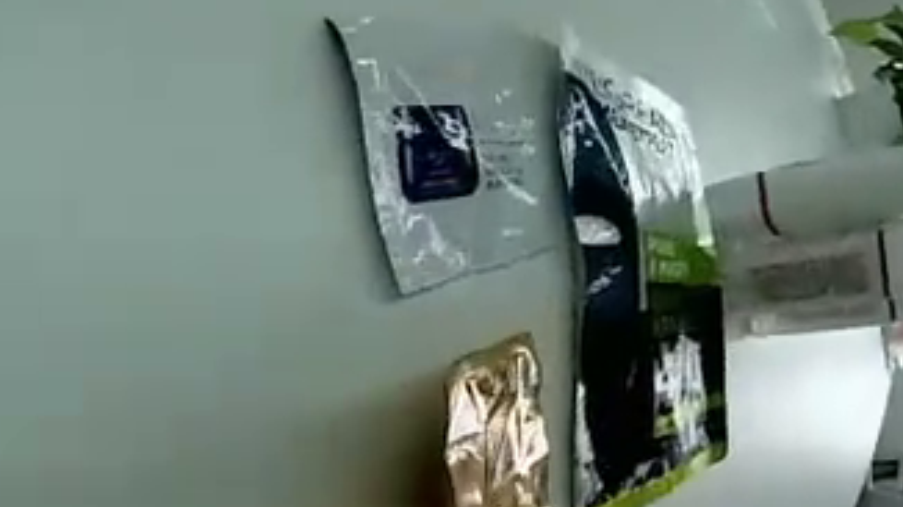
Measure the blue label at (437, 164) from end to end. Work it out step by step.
Physical size ~ 2.3 cm
Edge pixels: (429, 106), (443, 200)
Size in the image = sqrt((443 - 429)**2 + (200 - 106)**2) = 95 px
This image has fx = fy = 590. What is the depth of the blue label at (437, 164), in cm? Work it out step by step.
Depth = focal length * physical size / size in the image = 590 * 2.3 / 95 = 14.3 cm
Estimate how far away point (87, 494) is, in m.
0.073
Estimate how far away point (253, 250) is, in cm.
10.1
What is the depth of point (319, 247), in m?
0.112
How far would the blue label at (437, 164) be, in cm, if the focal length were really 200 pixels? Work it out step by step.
Depth = focal length * physical size / size in the image = 200 * 2.3 / 95 = 4.8 cm
